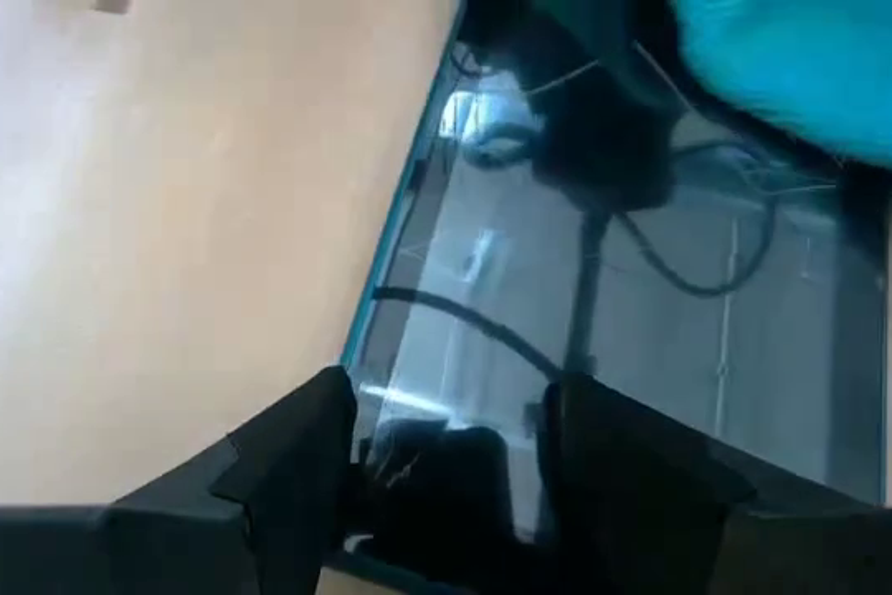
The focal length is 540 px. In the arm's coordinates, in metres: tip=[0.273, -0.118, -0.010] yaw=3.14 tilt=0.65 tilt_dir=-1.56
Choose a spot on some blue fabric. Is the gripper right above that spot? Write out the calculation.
Blue fabric: pixel (816, 63)
Where the gripper would land: (450, 402)
Gap right in the picture ≈ 0.090 m
Gap up in the picture ≈ 0.078 m
Picture right, in the arm's axes = (cos(yaw), sin(yaw)) = (cos(3.14), sin(3.14)) = (-1.000, 0.002)
Picture up, in the arm's axes = (-sin(yaw), cos(yaw)) = (-0.002, -1.000)
Move = gap right × picture right + gap up × picture up = 0.090 × (-1.000, 0.002) + 0.078 × (-0.002, -1.000) = (-0.090, -0.078) m
Goal = tip + move = (0.273, -0.118) + (-0.090, -0.078) = (0.183, -0.196) m
Distance to move = √((-0.090)² + (-0.078)²) = 0.119 m
Lined up (within 0.02 m)? 0.119 ≥ 0.02, so no
